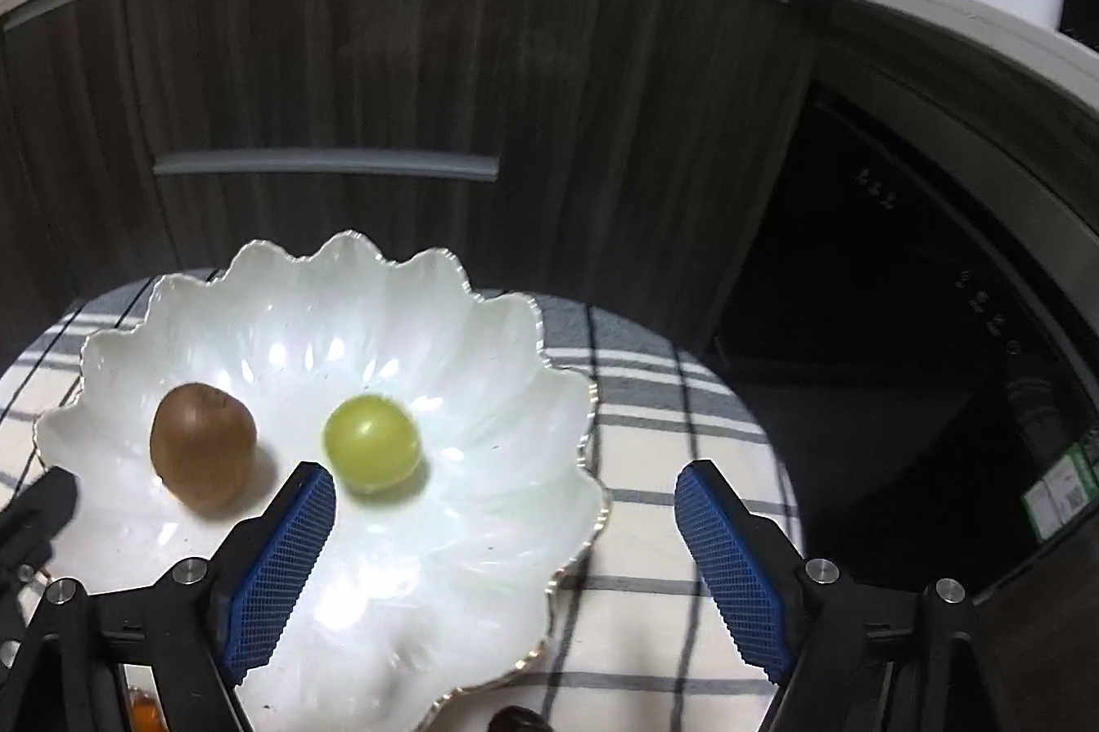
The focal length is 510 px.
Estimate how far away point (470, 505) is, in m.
0.247
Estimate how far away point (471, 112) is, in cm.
63.8
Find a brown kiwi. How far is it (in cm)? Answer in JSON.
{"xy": [203, 432], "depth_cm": 21.4}
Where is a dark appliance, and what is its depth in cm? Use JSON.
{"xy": [907, 370], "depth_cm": 37.1}
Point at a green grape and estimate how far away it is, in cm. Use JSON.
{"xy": [371, 439], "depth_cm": 22.7}
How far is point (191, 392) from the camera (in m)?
0.220
